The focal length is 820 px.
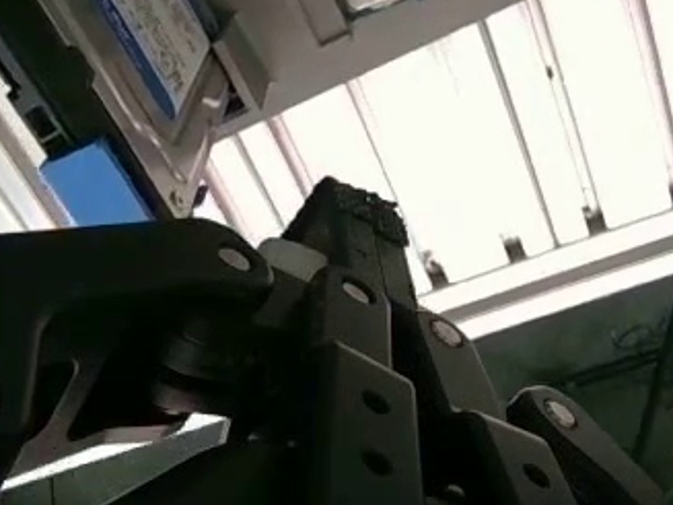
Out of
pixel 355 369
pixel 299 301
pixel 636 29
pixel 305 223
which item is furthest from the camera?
pixel 636 29

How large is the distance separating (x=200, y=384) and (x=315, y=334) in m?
0.02

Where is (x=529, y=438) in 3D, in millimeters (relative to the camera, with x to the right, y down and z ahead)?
(24, 23, 103)

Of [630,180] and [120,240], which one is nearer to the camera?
[120,240]

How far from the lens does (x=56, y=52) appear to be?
7.89 inches

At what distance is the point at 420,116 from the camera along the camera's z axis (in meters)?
0.37

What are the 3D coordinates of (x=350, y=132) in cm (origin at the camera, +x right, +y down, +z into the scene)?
(0.6, -5.4, 37.8)

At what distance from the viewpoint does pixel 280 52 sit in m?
0.35

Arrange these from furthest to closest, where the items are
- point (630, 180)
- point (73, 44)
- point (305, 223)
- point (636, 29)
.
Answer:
point (630, 180) → point (636, 29) → point (73, 44) → point (305, 223)

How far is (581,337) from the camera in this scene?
4.746 ft

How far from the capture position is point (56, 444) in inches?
3.71

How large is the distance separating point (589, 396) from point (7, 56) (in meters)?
1.43

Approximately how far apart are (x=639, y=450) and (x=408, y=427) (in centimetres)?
128.7

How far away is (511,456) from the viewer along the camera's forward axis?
96mm

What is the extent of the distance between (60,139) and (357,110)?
0.18 meters

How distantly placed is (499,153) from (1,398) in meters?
0.33

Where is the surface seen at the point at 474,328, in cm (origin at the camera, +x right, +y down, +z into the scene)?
(7.2, 4.0, 43.0)

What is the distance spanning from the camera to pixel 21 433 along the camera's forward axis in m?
0.07

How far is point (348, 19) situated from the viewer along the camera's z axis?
340 millimetres

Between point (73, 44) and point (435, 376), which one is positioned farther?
point (73, 44)

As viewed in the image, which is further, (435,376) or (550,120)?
(550,120)

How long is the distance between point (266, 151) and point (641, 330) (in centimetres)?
120.8

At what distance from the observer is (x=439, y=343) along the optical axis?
0.12m
